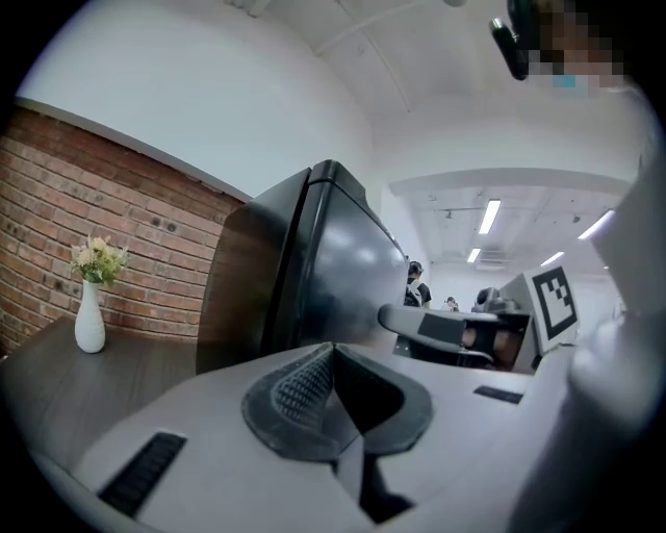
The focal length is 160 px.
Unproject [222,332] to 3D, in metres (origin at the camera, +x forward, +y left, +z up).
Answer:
(0.222, 0.188, -0.114)

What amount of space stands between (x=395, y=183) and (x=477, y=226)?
122.35 inches

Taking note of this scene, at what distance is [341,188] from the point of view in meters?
0.16

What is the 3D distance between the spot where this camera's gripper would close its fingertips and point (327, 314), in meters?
0.05

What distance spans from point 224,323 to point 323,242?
0.22m

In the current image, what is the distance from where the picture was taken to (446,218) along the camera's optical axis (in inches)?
113.60

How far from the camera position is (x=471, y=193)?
2059 mm

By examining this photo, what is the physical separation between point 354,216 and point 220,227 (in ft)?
2.44

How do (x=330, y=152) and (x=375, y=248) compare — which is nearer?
(x=375, y=248)

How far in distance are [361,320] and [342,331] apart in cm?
4.2

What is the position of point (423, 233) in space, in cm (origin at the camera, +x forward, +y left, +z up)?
(375.2, -234.4, 82.8)

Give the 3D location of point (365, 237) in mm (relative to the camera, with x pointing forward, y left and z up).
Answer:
(204, -43, 36)

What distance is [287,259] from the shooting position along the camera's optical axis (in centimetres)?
15.2

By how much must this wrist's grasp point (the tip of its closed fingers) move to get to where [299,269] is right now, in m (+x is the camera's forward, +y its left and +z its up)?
(0.031, 0.039, 0.050)

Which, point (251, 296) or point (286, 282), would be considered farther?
point (251, 296)

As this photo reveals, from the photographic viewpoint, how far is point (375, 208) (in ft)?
3.90

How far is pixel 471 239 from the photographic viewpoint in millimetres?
3359

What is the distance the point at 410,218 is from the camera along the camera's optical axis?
2.82 meters

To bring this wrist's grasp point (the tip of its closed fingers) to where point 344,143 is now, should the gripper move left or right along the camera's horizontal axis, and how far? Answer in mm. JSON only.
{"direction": "right", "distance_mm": 90}

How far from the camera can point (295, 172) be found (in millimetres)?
795

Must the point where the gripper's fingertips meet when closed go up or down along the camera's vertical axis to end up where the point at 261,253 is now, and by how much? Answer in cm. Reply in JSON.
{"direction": "up", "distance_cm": 6.8}

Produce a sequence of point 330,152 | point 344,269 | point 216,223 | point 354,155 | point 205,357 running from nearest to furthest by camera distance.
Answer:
1. point 344,269
2. point 205,357
3. point 216,223
4. point 330,152
5. point 354,155

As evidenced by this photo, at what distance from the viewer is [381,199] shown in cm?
117.2

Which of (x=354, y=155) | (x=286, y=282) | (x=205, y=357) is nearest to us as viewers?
(x=286, y=282)

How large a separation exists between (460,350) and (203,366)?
1.583ft

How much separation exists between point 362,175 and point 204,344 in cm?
160.7
